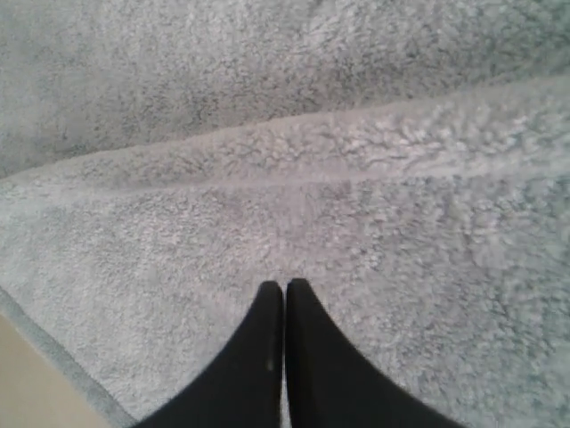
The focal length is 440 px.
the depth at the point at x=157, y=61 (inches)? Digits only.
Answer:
7.7
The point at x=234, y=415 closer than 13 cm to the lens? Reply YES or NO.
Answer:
YES
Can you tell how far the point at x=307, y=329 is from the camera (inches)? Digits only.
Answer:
3.5
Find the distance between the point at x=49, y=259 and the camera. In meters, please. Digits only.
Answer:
0.274
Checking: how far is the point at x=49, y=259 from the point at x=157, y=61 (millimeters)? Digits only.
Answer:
154
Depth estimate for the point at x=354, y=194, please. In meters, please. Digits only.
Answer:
0.152
